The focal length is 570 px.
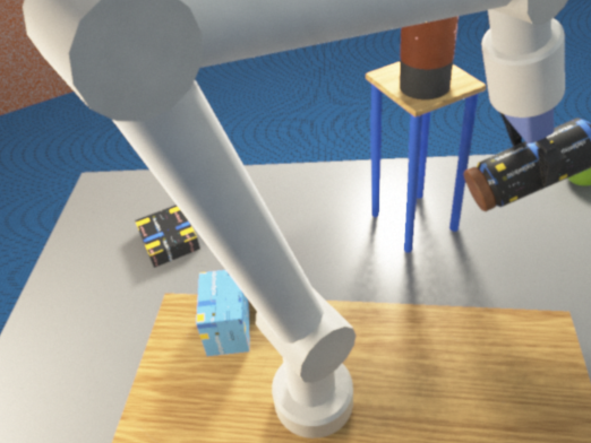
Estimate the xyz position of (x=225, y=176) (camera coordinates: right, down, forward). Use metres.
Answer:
(-0.044, -0.028, 0.357)

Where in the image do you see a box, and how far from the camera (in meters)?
[166,235], 0.834 meters

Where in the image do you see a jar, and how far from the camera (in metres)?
(524,166), 0.653 metres

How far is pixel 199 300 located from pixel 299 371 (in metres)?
0.205

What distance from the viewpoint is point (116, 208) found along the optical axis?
0.930 meters

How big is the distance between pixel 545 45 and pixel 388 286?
1.219 feet

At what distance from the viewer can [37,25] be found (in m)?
0.272

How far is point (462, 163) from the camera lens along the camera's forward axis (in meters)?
0.743

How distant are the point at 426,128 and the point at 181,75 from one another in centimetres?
56.8

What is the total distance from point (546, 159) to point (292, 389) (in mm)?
358

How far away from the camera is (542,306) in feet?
2.389

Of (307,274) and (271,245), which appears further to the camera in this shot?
(307,274)

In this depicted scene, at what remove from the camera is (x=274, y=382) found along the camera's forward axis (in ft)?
2.113

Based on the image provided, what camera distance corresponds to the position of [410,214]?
757mm

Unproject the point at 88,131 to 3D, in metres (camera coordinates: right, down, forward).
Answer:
(-0.890, -0.387, 2.403)

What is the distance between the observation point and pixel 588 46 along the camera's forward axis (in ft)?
8.366

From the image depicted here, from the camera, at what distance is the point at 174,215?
864 mm
